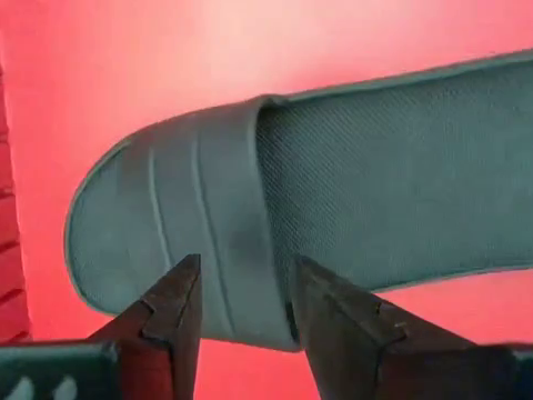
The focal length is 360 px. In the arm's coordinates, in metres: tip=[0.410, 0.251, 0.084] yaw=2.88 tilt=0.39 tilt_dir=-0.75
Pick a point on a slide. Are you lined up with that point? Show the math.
Slide: at (355, 189)
Where the gripper would land: (278, 227)
Gap right in the image ≈ 0.031 m
Gap up in the image ≈ 0.018 m
Image right, in the arm's axes = (cos(yaw), sin(yaw)) = (cos(2.88), sin(2.88)) = (-0.966, 0.259)
Image up, in the arm's axes = (-sin(yaw), cos(yaw)) = (-0.259, -0.966)
Move = gap right × image right + gap up × image up = 0.031 × (-0.966, 0.259) + 0.018 × (-0.259, -0.966) = (-0.035, -0.009) m
Target = tip + move = (0.410, 0.251) + (-0.035, -0.009) = (0.375, 0.242) m
Distance to move = √((-0.035)² + (-0.009)²) = 0.036 m
Lined up (within 0.02 m)? 0.036 ≥ 0.02, so no
